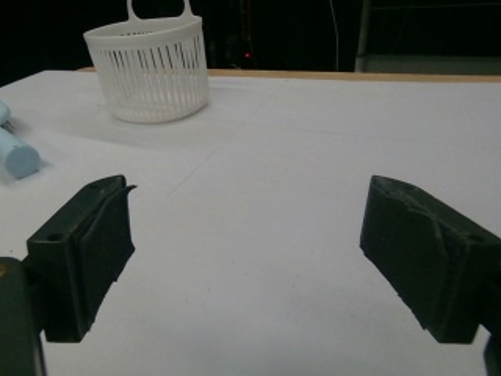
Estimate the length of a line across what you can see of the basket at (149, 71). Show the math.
Physical size ≈ 12.2 cm
Edges: (93, 68), (204, 54)
Apparent size = √((204 − 93)² + (68 − 54)²) = 112 px
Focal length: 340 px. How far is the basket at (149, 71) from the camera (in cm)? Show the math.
Depth = focal length × physical size ÷ apparent size = 340 × 12.2 ÷ 112 = 37.0 cm
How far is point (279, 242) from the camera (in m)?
0.20
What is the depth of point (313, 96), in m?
0.39
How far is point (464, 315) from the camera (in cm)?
6.9
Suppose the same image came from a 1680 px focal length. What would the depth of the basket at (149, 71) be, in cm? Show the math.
Depth = focal length × physical size ÷ apparent size = 1680 × 12.2 ÷ 112 = 183.0 cm
